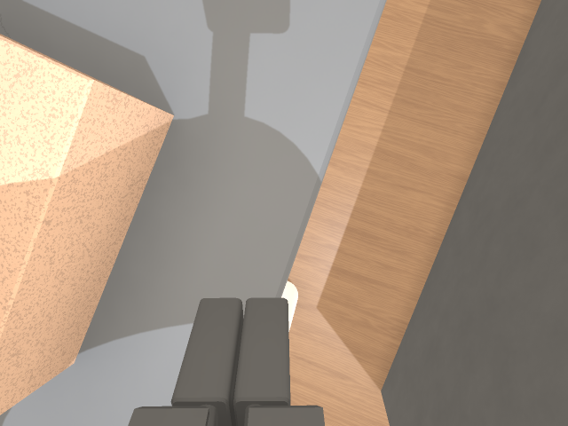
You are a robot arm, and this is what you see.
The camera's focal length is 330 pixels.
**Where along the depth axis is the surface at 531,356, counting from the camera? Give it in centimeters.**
47.3 cm

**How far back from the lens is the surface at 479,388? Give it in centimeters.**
55.8 cm

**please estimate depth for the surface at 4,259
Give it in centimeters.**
10.2 cm

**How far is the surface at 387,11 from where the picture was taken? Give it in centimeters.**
89.8 cm

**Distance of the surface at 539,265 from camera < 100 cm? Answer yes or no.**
Yes

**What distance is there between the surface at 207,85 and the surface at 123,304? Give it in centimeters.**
10.6 cm

